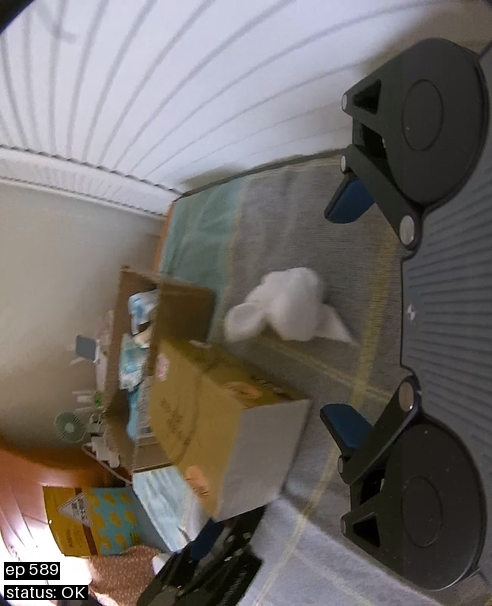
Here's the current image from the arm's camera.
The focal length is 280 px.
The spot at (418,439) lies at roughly 49 millimetres from the camera.
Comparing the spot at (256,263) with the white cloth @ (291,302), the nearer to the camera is the white cloth @ (291,302).
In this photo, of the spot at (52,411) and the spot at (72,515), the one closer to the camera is the spot at (72,515).
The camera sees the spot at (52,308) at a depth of 742 millimetres.
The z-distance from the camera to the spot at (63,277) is 747 millimetres.
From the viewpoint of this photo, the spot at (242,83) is 134 millimetres away.
